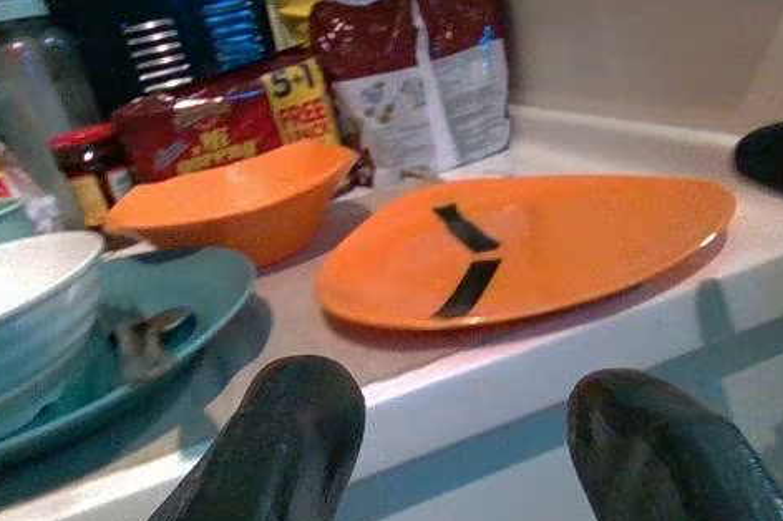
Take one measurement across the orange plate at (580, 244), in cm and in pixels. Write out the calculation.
True size ≈ 22.2 cm
Edge pixels: (322, 266), (725, 232)
Apparent size = sqrt((725 - 322)^2 + (266 - 232)^2) = 404 px
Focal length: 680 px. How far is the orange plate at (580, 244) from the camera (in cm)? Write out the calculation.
Distance from the camera = focal length * true size / apparent size = 680 * 22.2 / 404 = 37.4 cm
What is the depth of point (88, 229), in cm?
61.3
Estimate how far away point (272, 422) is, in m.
0.081
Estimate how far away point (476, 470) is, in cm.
33.6
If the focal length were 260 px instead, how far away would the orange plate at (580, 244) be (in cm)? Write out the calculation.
Distance from the camera = focal length * true size / apparent size = 260 * 22.2 / 404 = 14.3 cm
